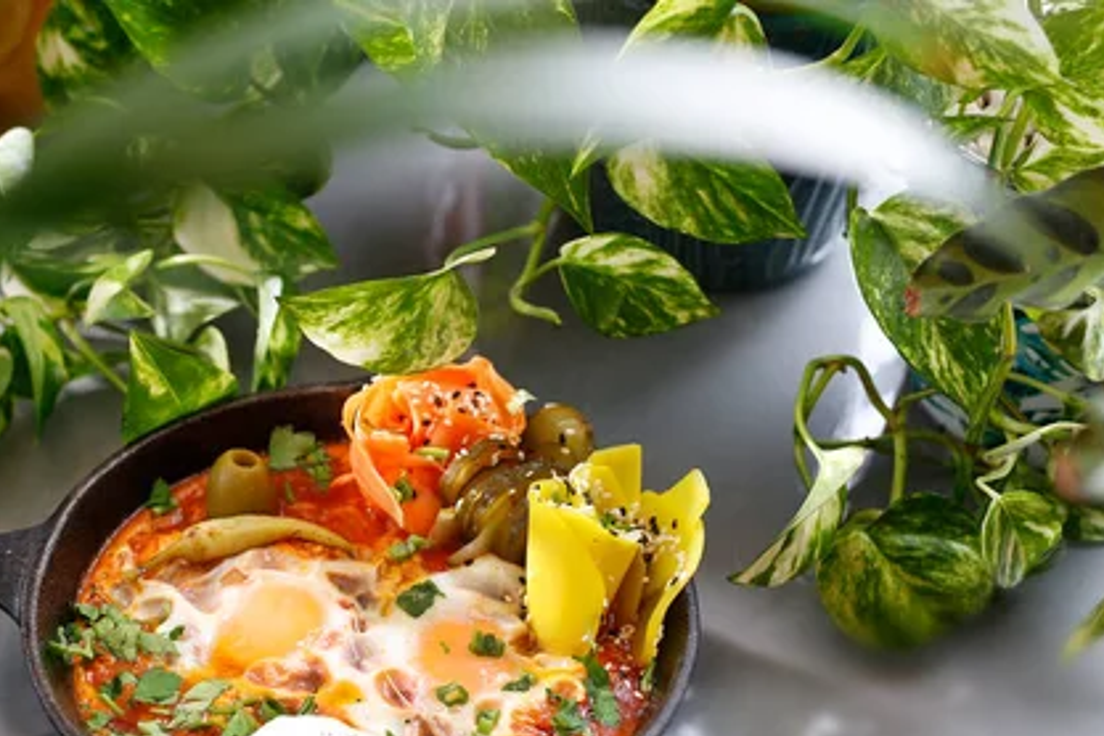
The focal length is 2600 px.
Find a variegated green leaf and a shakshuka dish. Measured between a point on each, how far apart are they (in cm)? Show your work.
Variegated green leaf: pixel (914, 337), depth ~ 78.2 cm
Shakshuka dish: pixel (385, 618), depth ~ 79.9 cm
Offset across the image ~ 18.0 cm
Depth offset = 79.9 - 78.2 = 1.7 cm
Total distance = sqrt(offset across the image**2 + depth offset**2) = sqrt(18.0**2 + 1.7**2) = 18.1 cm
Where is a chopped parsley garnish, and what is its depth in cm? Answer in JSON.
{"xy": [109, 636], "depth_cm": 78.9}
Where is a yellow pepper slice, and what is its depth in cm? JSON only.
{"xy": [671, 552], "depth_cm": 77.6}
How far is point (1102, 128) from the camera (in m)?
0.754
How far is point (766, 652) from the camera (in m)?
0.837
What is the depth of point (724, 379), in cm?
94.0
